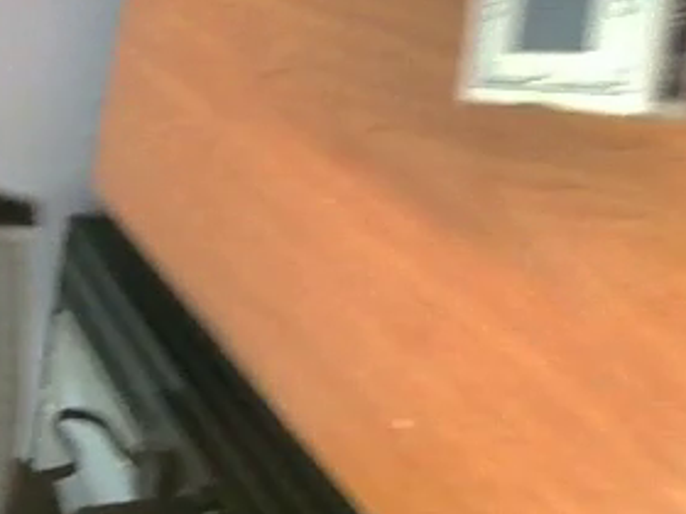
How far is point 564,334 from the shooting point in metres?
0.258

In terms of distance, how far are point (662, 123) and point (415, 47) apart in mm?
107

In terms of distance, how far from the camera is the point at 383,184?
331mm

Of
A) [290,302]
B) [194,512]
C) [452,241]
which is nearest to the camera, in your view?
[452,241]

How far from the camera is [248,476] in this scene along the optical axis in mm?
410

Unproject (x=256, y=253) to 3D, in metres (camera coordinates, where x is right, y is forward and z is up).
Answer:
(-0.037, 0.407, 0.001)

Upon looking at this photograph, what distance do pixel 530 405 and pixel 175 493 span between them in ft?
0.810

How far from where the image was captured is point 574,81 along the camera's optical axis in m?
0.232

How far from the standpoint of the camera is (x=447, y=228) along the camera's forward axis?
0.989ft

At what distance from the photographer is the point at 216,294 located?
17.22 inches

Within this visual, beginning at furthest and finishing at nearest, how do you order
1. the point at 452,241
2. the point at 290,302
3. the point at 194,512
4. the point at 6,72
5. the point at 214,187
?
the point at 6,72, the point at 214,187, the point at 194,512, the point at 290,302, the point at 452,241

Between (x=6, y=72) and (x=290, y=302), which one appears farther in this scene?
(x=6, y=72)

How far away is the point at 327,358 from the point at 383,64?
0.356 ft

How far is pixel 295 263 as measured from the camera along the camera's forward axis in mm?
379

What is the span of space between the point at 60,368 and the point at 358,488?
36.4 centimetres

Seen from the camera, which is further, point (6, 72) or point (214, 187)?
point (6, 72)

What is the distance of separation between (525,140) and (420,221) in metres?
0.052

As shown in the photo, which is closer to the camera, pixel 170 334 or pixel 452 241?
pixel 452 241

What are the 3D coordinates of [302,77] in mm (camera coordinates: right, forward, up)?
(-16, 380, 71)

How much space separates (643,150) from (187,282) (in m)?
0.273

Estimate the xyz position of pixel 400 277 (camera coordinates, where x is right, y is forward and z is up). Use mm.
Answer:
(19, 321, -7)

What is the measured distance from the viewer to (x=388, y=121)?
1.084 ft

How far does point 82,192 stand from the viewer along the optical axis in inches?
25.23
